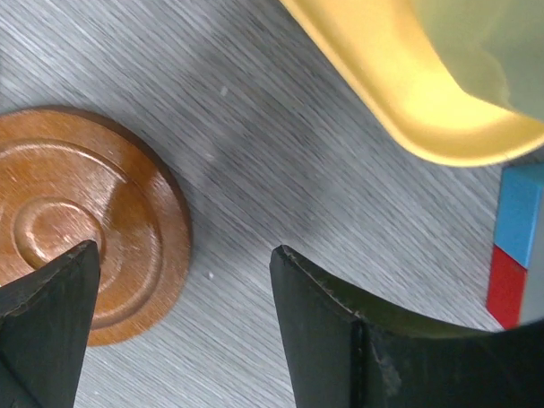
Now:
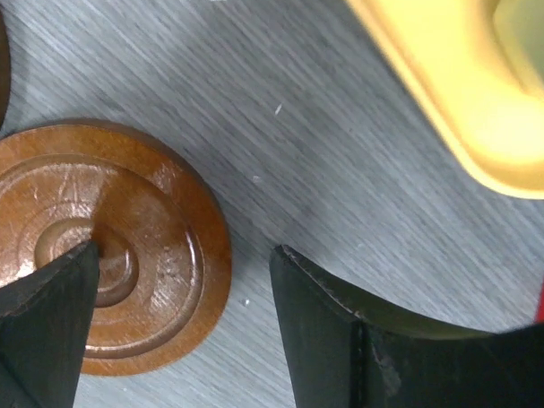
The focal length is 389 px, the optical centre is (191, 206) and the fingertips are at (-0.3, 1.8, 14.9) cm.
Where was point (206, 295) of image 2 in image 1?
[169, 266]
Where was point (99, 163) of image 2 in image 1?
[64, 145]
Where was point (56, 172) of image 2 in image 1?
[27, 154]
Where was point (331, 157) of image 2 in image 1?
[277, 135]
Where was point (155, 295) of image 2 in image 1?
[122, 266]
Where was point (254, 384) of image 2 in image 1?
[224, 356]
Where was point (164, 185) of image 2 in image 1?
[125, 164]
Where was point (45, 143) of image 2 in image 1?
[15, 128]
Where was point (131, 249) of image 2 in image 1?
[98, 224]
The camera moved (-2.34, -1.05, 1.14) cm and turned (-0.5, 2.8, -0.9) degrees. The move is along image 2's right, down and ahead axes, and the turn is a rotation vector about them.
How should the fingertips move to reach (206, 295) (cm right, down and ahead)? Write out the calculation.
In image 1: (169, 266)
Lens distortion: small
Corrected for the turn = (169, 266) rotated by (0.5, -2.8, 0.9) degrees = (149, 262)
Disparity in x = 149 − 206 = -57 px
Pixels from centre = 149 − 191 = -42 px
Depth = (focal length × move right − pixels from centre × move ahead) / disparity = (389 × (-2.34) − (-42) × 1.14) / (-57) = (-910.26 − (-47.88)) / (-57) = -862.38 / (-57) = 15.1 cm
Right of the camera = (x − centre x) × depth / focal length = (206 − 191) × 15.1 / 389 = 0.6 cm
Down from the camera = (y − centre y) × depth / focal length = (295 − 206) × 15.1 / 389 = 3.5 cm
Offset = (right, down, depth) − fingertips = (0.6, 3.5, 15.1) − (-0.3, 1.8, 14.9) = (0.9, 1.7, 0.2) cm
Between the fingers? maybe
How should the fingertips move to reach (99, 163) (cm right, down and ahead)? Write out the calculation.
In image 1: (64, 145)
Lens distortion: small
Corrected for the turn = (64, 145) rotated by (0.5, -2.8, 0.9) degrees = (43, 138)
Disparity in x = 43 − 99 = -56 px
Pixels from centre = 43 − 191 = -148 px
Depth = (focal length × move right − pixels from centre × move ahead) / disparity = (389 × (-2.34) − (-148) × 1.14) / (-56) = (-910.26 − (-168.72)) / (-56) = -741.54 / (-56) = 13.2 cm
Right of the camera = (x − centre x) × depth / focal length = (99 − 191) × 13.2 / 389 = -3.1 cm
Down from the camera = (y − centre y) × depth / focal length = (163 − 206) × 13.2 / 389 = -1.5 cm
Offset = (right, down, depth) − fingertips = (-3.1, -1.5, 13.2) − (-0.3, 1.8, 14.9) = (-2.8, -3.3, -1.7) cm
Between the fingers? no
